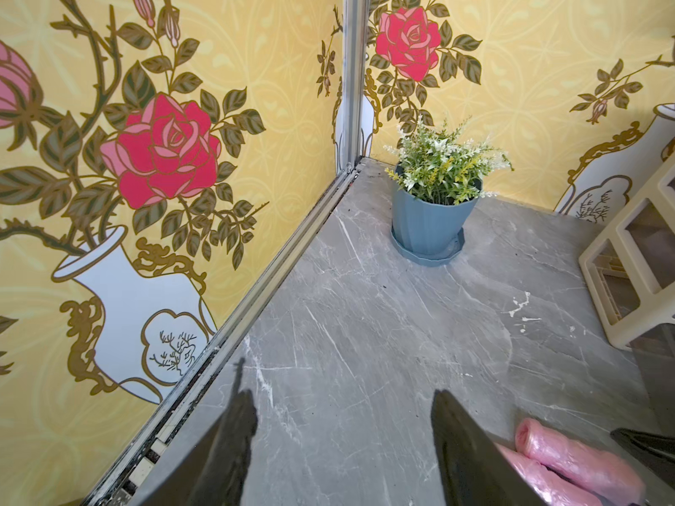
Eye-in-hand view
fingertip aim correction toward the pink roll near <592, 468>: right: 25.4 centimetres, then down: 22.9 centimetres
end effector tip to the potted plant near <443, 167> distance: 34.1 centimetres
the pink roll near <592, 468> axial distance ahead of gripper: 9.7 centimetres
